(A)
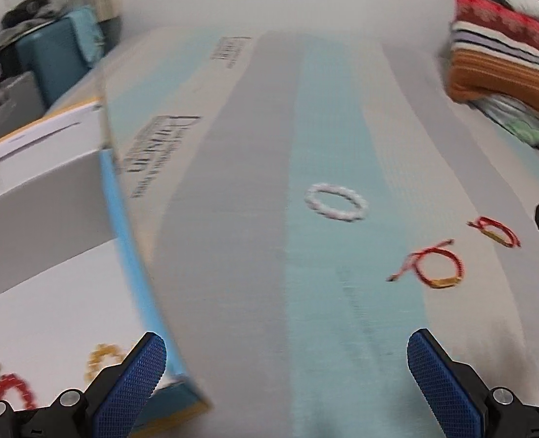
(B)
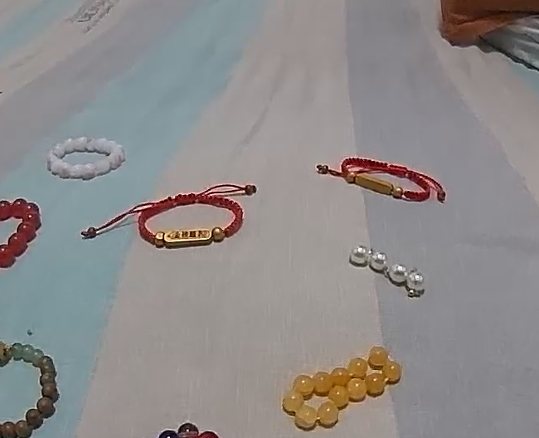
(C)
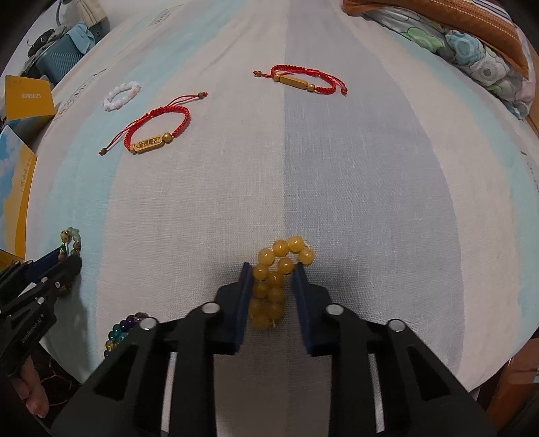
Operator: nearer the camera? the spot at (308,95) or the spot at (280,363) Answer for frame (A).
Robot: The spot at (280,363).
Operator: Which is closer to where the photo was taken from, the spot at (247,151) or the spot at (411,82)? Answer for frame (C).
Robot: The spot at (247,151).
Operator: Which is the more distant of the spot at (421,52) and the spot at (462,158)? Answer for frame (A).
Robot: The spot at (421,52).
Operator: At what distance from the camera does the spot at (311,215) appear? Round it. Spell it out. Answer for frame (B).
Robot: Thirty-five centimetres.
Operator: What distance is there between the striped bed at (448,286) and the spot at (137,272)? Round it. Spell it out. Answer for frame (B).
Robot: Nineteen centimetres.
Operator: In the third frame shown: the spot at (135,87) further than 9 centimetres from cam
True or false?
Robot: True.
